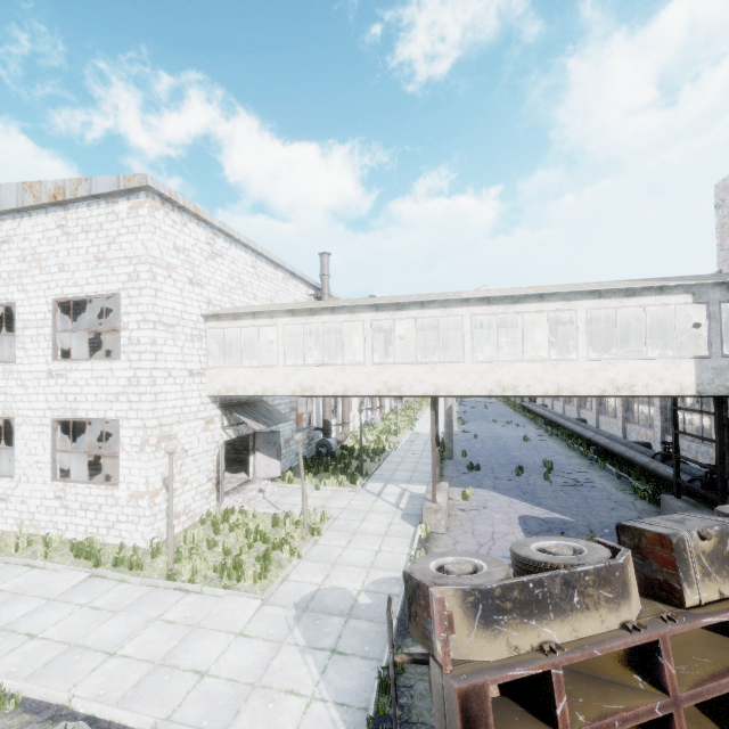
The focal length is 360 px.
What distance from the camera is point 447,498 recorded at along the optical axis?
41.7 feet

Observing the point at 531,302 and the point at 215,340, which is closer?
the point at 531,302

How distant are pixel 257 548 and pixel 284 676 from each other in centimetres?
501

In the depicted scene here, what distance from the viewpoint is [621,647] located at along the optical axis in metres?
3.93

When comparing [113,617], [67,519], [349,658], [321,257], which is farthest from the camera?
[321,257]

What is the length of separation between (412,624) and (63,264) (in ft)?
48.2

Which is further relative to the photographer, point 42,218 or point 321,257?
point 321,257

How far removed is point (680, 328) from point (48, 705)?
2397 cm

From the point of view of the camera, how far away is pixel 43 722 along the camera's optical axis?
5.53m

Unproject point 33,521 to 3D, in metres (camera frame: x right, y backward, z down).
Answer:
(-11.13, -12.26, 5.27)

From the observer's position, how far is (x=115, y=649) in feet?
22.9

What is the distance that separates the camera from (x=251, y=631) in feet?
24.4

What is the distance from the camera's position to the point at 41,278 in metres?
12.4

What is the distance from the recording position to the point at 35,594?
880 centimetres

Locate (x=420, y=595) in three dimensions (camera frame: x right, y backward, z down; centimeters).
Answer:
(64, -416, 264)

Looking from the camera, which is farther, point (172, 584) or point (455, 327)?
point (455, 327)

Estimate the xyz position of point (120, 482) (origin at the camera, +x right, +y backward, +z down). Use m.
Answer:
(-7.64, -11.39, 3.68)

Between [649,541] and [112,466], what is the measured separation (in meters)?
23.2

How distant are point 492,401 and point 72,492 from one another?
200 ft

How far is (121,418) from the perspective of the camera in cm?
1143

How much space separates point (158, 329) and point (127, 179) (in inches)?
183

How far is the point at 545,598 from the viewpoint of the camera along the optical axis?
13.3 ft

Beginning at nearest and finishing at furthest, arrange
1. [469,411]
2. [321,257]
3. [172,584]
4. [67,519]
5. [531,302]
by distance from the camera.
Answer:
[172,584], [531,302], [67,519], [321,257], [469,411]
